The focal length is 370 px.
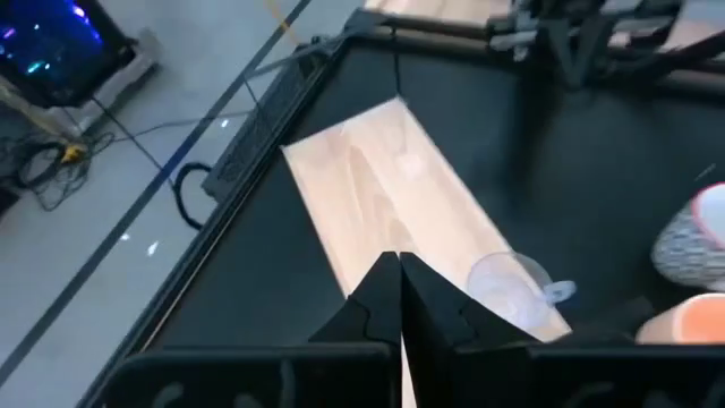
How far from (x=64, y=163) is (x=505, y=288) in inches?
101.51

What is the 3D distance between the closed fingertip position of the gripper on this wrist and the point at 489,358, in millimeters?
63

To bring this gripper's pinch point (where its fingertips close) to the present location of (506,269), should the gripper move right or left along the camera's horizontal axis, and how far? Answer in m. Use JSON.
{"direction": "right", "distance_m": 0.150}

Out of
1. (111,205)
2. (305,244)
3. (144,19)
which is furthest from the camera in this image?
(144,19)

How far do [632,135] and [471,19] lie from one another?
0.354 metres

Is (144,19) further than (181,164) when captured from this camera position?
Yes

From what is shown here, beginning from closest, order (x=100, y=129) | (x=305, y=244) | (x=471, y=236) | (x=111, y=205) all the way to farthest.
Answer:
1. (x=471, y=236)
2. (x=305, y=244)
3. (x=111, y=205)
4. (x=100, y=129)

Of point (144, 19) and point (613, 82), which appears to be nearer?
point (613, 82)

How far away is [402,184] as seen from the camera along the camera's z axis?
0.492 meters

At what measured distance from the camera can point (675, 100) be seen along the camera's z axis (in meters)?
0.549

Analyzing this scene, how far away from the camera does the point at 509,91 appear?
0.609 metres

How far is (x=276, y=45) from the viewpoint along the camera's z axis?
2351 mm

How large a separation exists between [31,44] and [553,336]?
2550 millimetres

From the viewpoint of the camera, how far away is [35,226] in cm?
189.2

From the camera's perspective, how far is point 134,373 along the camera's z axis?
0.115 feet

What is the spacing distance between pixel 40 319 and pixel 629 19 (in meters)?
2.231

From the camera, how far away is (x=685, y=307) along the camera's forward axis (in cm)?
33.2

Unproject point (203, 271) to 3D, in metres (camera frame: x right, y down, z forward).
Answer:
(-0.238, 0.093, 0.536)

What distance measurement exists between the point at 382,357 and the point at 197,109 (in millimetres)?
2400

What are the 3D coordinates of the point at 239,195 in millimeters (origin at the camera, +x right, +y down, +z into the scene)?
(-199, -19, 580)

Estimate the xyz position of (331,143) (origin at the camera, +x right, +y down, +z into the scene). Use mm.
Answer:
(-51, -96, 547)

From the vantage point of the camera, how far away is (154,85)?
7.564 feet

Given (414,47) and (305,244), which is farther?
(414,47)

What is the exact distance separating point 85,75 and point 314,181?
2.308 m

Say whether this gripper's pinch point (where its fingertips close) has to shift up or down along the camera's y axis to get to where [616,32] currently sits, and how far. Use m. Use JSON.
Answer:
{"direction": "up", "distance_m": 0.205}

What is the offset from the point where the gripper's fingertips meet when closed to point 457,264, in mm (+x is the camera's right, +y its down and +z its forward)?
(98, 48, 322)

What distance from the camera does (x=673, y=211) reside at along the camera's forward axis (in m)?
0.465
